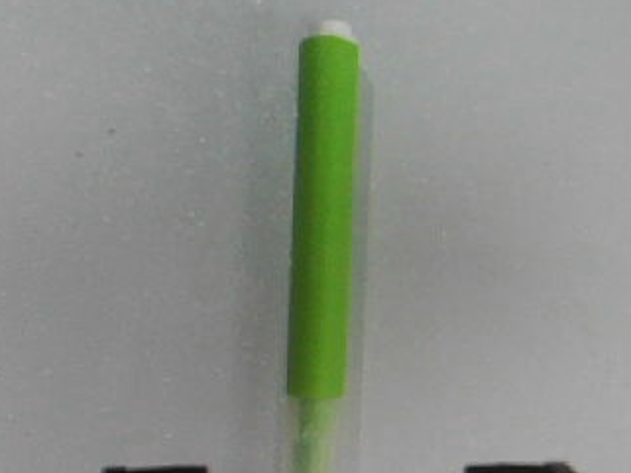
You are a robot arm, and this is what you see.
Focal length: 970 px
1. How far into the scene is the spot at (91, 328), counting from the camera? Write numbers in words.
Ten inches
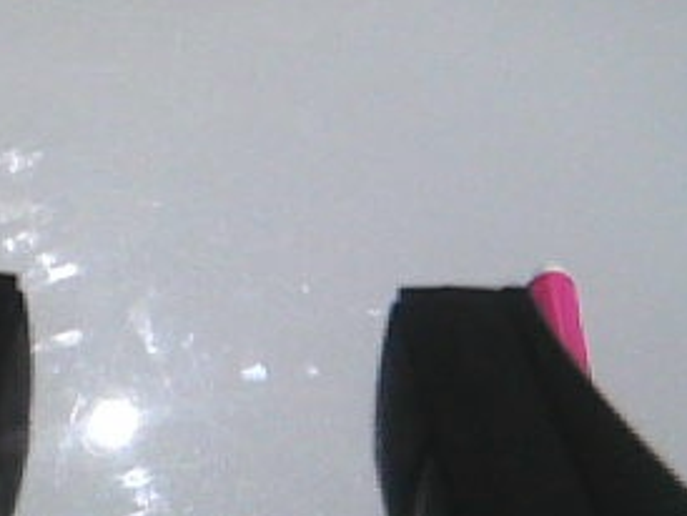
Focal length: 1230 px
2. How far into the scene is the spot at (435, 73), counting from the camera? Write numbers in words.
Twenty inches
